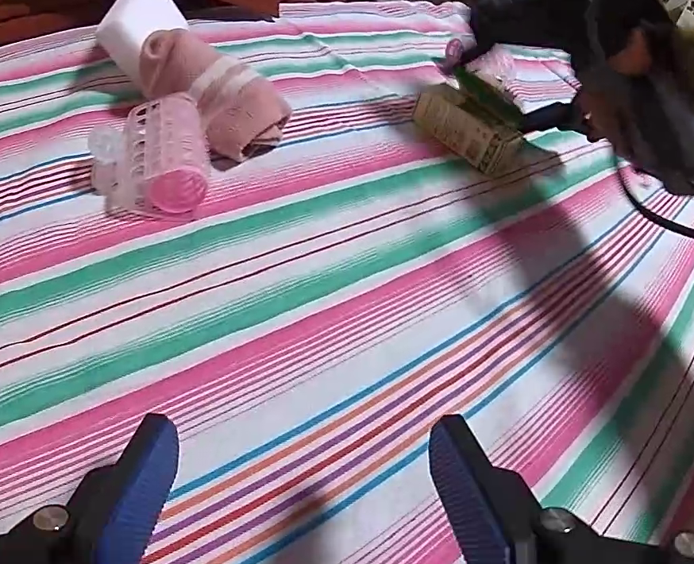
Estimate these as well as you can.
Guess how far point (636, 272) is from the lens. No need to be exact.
12 inches

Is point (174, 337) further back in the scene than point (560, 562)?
Yes

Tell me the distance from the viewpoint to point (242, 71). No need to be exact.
10 inches

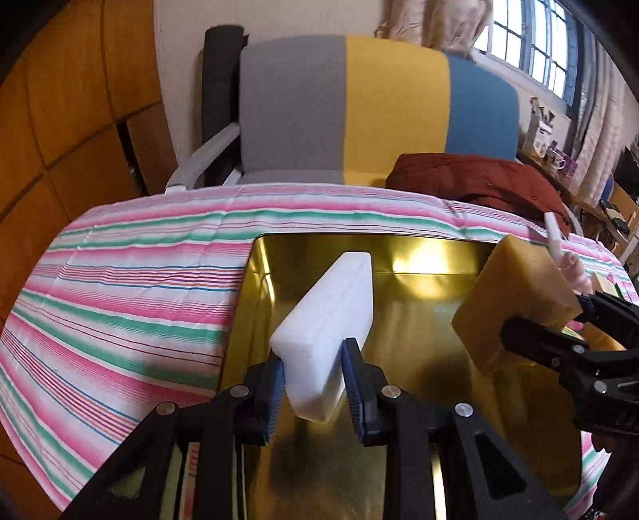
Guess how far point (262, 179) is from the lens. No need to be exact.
32 inches

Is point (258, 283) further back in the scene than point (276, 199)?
No

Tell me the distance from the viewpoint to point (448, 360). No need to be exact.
7 inches

